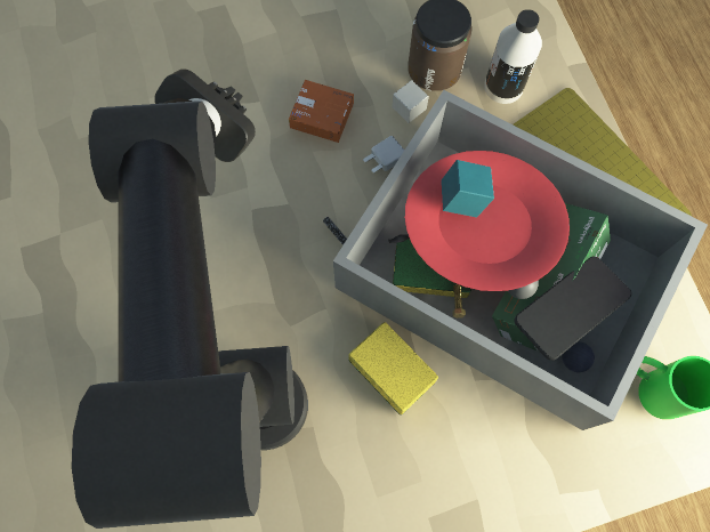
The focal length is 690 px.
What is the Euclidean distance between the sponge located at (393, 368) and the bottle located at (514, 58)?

479 millimeters

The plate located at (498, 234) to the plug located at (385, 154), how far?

229 millimeters

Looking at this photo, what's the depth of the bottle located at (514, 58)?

1006 millimeters

